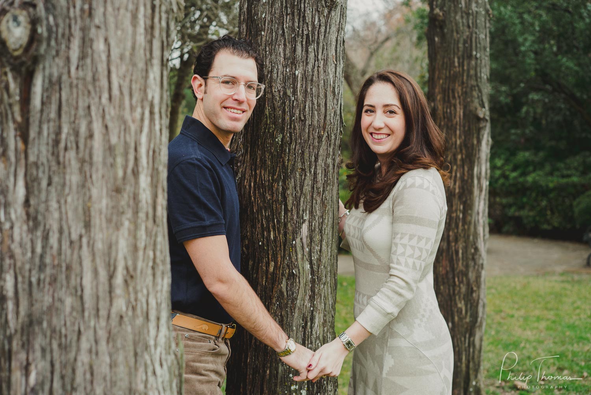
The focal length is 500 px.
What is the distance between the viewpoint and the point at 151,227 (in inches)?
60.6

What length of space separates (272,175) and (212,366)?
96cm

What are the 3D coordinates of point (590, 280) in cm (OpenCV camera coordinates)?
(571, 160, 963)

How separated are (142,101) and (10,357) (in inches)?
32.0

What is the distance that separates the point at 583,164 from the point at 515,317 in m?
9.24

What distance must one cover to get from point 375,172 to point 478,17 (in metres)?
2.42

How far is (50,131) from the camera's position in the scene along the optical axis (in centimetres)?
136

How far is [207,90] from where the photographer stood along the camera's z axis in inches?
95.0

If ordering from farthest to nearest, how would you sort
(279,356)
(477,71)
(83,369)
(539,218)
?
1. (539,218)
2. (477,71)
3. (279,356)
4. (83,369)

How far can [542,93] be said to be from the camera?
1452 centimetres

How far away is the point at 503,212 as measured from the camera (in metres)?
16.2

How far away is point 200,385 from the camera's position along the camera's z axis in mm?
2211

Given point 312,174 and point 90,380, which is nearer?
point 90,380

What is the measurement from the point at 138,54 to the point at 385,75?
164 cm

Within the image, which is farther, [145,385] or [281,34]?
[281,34]

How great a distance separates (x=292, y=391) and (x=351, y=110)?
1465cm

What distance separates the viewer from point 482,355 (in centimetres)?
481

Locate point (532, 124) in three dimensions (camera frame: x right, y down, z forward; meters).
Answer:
(7.58, -2.32, 15.85)

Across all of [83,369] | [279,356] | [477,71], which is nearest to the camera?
[83,369]

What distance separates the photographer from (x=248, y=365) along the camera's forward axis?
105 inches

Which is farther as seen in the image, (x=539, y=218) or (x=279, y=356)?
(x=539, y=218)

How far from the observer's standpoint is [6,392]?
1.39 m

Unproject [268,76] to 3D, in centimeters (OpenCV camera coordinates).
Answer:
(-14, -61, 252)
